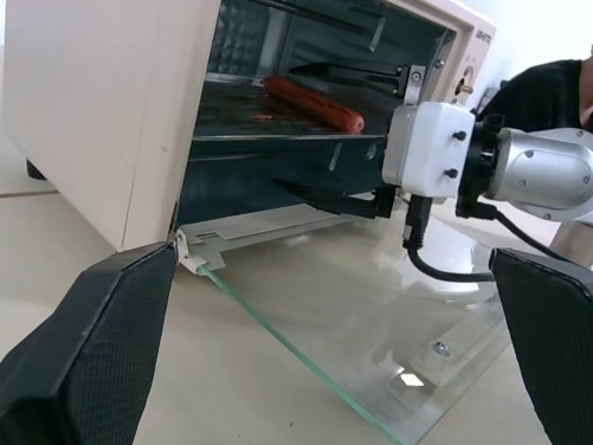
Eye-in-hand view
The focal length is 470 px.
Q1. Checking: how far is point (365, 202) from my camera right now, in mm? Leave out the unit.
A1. 313

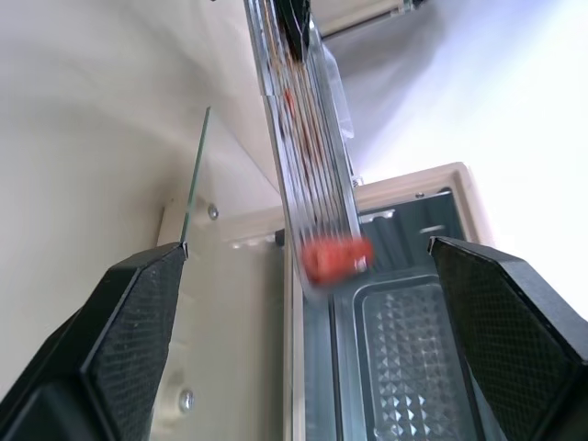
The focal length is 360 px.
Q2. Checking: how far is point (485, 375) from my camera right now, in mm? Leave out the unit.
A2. 75

